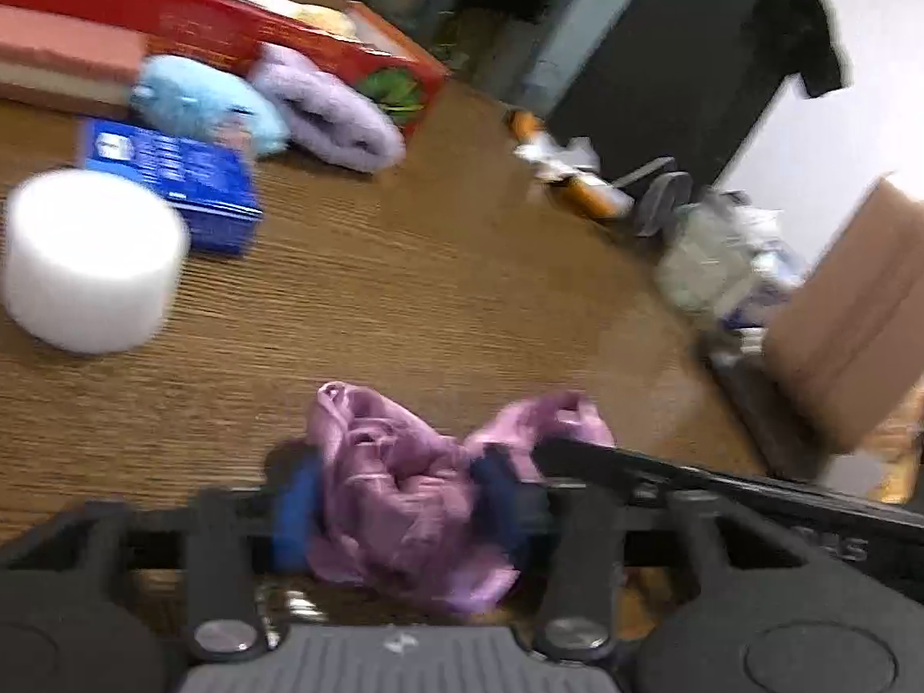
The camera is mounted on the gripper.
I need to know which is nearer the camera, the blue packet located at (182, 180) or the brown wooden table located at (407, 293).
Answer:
The blue packet
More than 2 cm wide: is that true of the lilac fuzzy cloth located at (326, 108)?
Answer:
Yes
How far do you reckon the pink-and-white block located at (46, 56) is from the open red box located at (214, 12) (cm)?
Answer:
11.6 cm
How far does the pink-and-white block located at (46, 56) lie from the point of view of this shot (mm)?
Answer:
236 mm
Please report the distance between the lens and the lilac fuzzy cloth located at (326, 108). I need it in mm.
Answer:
329 mm
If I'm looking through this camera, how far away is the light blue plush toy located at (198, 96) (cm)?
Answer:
26.4 cm
